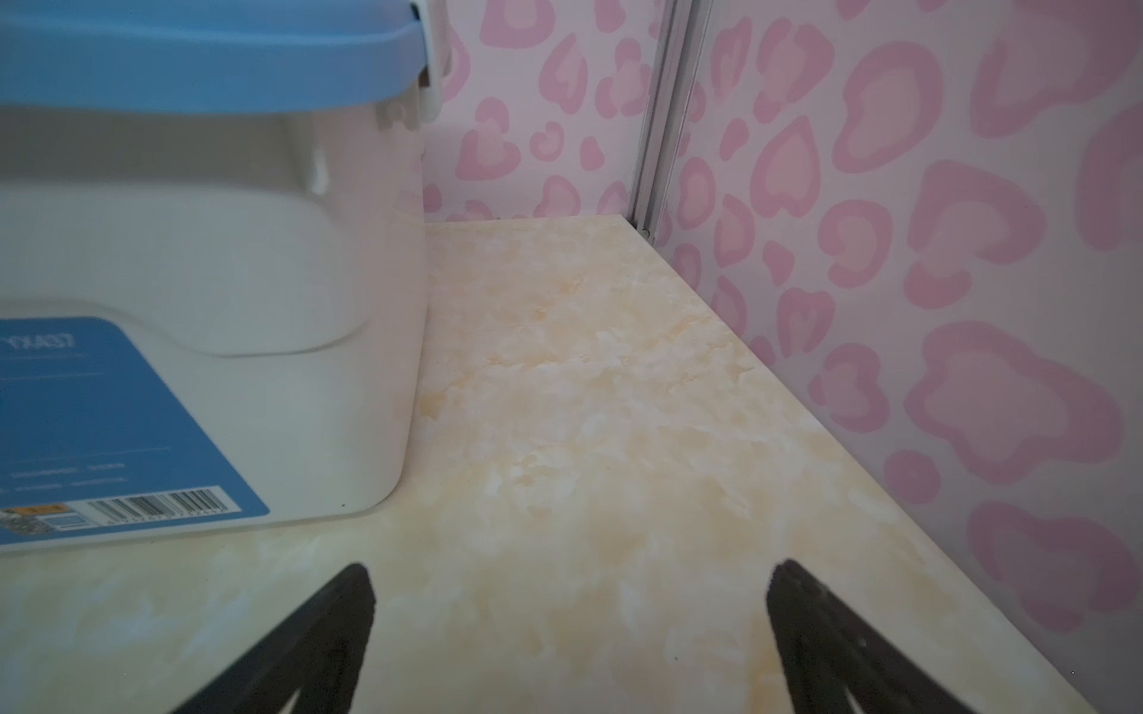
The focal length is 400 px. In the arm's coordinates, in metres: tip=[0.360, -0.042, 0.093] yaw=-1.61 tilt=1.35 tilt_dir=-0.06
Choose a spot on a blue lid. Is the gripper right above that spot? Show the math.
Blue lid: at (125, 55)
Going straight down, the gripper lands at: (546, 692)
Gap right in the image ≈ -0.070 m
Gap up in the image ≈ 0.032 m
Image right, in the arm's axes = (cos(yaw), sin(yaw)) = (cos(-1.61), sin(-1.61)) = (-0.039, -0.999)
Image up, in the arm's axes = (-sin(yaw), cos(yaw)) = (0.999, -0.039)
Move = gap right · image right + gap up · image up = -0.070 · (-0.039, -0.999) + 0.032 · (0.999, -0.039) = (0.035, 0.069) m
New position = tip + move = (0.360, -0.042) + (0.035, 0.069) = (0.395, 0.027) m
Distance to move = √(0.035² + 0.069²) = 0.077 m
Lined up (within 0.02 m)? 0.077 ≥ 0.02, so no
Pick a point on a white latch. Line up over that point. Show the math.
White latch: at (430, 95)
Going straight down, the gripper lands at: (546, 692)
Gap right in the image ≈ -0.047 m
Gap up in the image ≈ 0.108 m
Image right, in the arm's axes = (cos(yaw), sin(yaw)) = (cos(-1.61), sin(-1.61)) = (-0.039, -0.999)
Image up, in the arm's axes = (-sin(yaw), cos(yaw)) = (0.999, -0.039)
Move = gap right · image right + gap up · image up = -0.047 · (-0.039, -0.999) + 0.108 · (0.999, -0.039) = (0.110, 0.043) m
New position = tip + move = (0.360, -0.042) + (0.110, 0.043) = (0.470, 0.001) m
Distance to move = √(0.110² + 0.043²) = 0.118 m
Lined up to begin with (within 0.02 m)? 0.118 ≥ 0.02, so no
